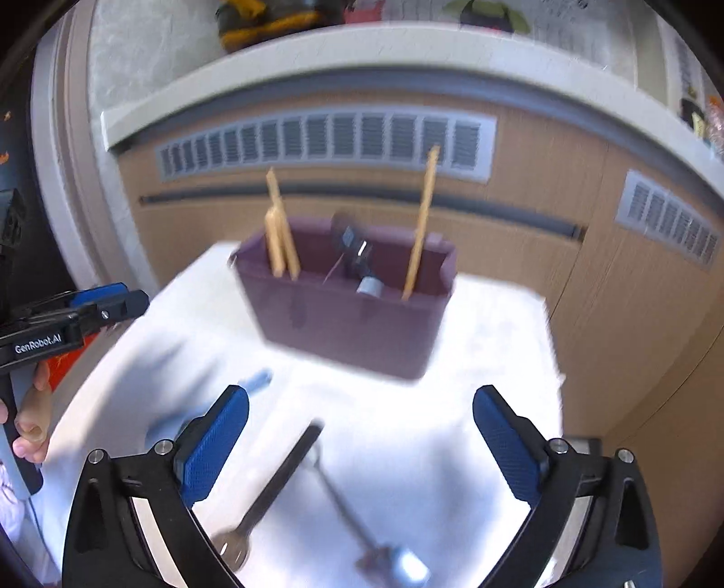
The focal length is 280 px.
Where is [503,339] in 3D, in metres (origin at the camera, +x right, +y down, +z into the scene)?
(0.160, 0.036, 0.280)

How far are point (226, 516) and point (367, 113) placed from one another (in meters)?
0.433

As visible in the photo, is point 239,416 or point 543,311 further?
point 543,311

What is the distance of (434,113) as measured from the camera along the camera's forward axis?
0.842 feet

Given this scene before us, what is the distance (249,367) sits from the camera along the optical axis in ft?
0.881

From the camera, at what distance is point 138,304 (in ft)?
0.496

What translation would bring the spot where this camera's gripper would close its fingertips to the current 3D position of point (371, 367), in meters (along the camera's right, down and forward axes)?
(0.010, 0.019, 0.123)

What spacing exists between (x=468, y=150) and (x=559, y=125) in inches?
4.94

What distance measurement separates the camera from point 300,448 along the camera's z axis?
0.204 m

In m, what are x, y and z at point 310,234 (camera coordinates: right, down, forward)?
(-0.049, -0.073, 0.268)

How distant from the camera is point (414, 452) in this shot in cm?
20.0

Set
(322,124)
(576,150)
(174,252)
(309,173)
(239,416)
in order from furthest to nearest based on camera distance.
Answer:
(174,252), (309,173), (322,124), (576,150), (239,416)

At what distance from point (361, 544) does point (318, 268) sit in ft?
0.844

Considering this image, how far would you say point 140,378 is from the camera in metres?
0.248

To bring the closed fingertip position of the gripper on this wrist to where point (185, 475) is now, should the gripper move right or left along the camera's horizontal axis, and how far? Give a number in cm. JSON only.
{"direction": "left", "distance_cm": 5.0}

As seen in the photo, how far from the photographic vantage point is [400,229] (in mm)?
369

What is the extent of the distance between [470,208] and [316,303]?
244 millimetres

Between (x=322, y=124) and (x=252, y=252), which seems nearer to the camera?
(x=252, y=252)

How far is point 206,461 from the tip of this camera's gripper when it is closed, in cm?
8.0

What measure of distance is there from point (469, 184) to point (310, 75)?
244 mm

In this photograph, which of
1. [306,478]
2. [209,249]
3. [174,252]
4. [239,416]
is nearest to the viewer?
[239,416]

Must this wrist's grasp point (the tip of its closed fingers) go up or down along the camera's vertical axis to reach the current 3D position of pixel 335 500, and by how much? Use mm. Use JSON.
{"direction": "down", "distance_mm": 108}

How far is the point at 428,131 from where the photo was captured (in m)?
0.273

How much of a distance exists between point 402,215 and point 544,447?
0.338m

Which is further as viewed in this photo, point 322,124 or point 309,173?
point 309,173

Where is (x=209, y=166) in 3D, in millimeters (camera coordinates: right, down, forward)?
(-258, -242, 383)

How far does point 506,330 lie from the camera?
0.290 m
